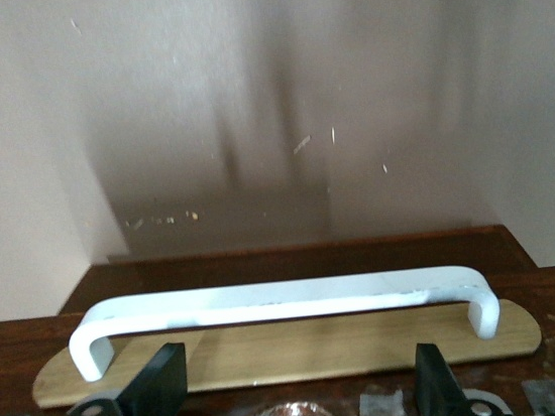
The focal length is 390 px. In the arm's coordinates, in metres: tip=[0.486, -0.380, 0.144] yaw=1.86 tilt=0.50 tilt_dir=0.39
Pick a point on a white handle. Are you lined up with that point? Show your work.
White handle: pixel (263, 302)
Where the gripper would land: (301, 354)
Offset right in the image ≈ -0.013 m
Offset up in the image ≈ 0.026 m
Image right, in the arm's axes = (cos(yaw), sin(yaw)) = (cos(1.86), sin(1.86)) = (-0.285, 0.958)
Image up, in the arm's axes = (-sin(yaw), cos(yaw)) = (-0.958, -0.285)
Move = offset right × image right + offset up × image up = -0.013 × (-0.285, 0.958) + 0.026 × (-0.958, -0.285) = (-0.021, -0.020) m
New position = tip + move = (0.486, -0.380) + (-0.021, -0.020) = (0.465, -0.400) m
Length of the move = √((-0.021)² + (-0.020)²) = 0.029 m
Lined up (within 0.02 m)? 0.029 ≥ 0.02, so no
